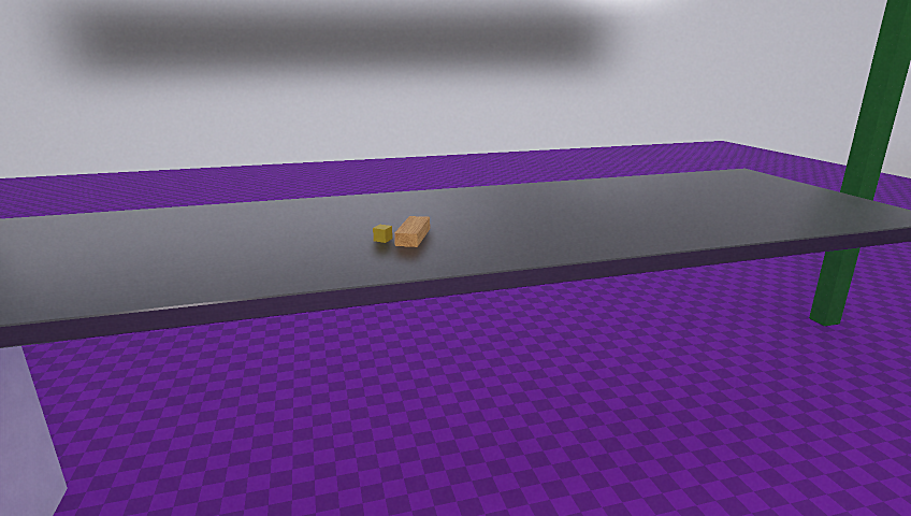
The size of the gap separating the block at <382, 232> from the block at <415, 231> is 1.4 cm.
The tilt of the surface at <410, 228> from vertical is 89 degrees.
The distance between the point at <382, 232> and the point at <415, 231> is 5.5 cm.
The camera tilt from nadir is 70 degrees.
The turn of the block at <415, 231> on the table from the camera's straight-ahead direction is 9 degrees.
